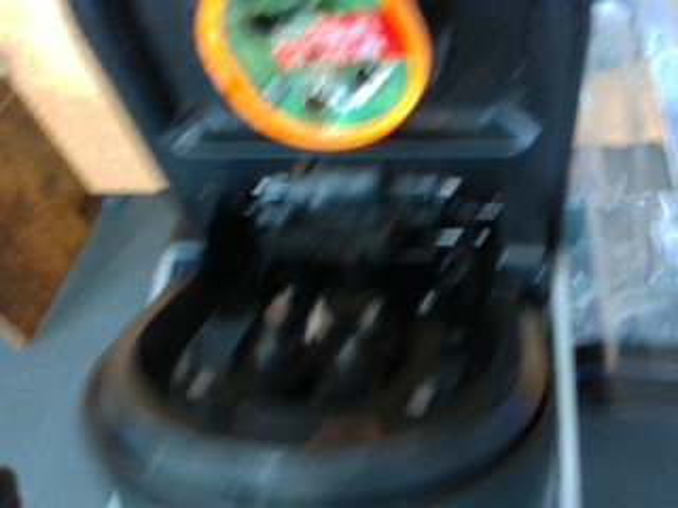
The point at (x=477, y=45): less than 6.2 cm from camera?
no
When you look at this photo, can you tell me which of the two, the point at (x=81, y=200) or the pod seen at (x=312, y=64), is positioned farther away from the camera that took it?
point at (x=81, y=200)
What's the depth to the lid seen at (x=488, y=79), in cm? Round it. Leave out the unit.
16
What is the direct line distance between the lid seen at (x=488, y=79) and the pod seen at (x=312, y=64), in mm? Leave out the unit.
44
